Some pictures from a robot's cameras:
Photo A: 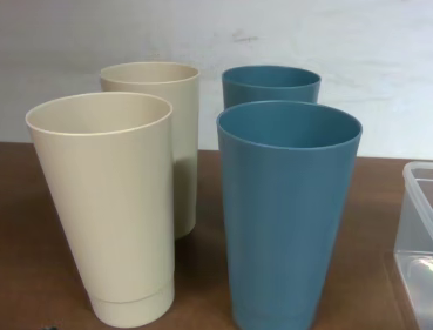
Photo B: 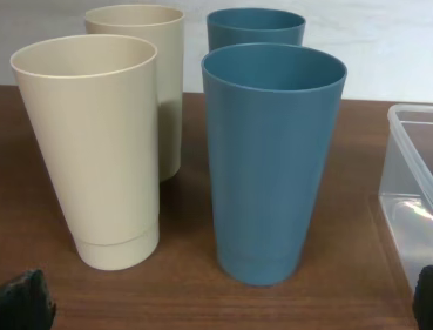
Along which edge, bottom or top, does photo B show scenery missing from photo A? Bottom
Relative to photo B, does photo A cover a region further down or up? Up
